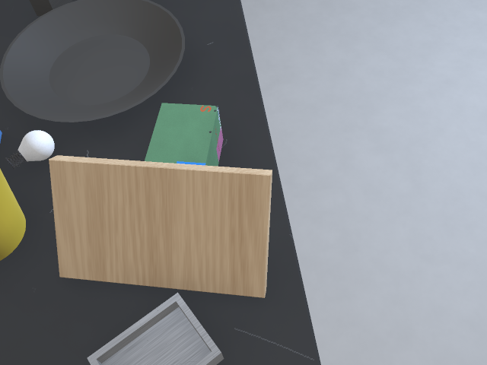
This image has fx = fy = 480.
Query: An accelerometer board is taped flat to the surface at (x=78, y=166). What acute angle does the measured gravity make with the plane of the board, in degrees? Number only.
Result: 39
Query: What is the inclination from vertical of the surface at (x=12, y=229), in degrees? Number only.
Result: 9
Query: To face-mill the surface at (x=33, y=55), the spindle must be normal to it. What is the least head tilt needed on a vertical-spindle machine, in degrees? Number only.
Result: 32
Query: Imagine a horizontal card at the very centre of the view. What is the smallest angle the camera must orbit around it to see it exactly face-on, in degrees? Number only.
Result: 34
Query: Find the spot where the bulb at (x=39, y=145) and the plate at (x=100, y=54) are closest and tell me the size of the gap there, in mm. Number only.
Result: 10
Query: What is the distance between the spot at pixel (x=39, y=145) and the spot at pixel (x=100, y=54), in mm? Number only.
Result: 134
